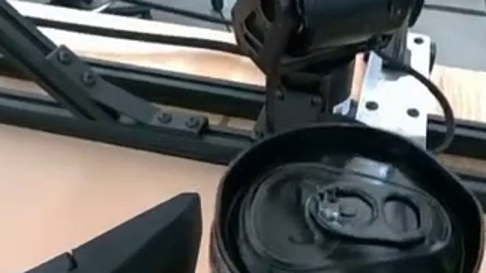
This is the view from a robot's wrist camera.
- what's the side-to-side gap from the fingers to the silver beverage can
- 0.4 centimetres to the left
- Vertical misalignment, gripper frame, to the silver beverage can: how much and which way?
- 0.1 centimetres down
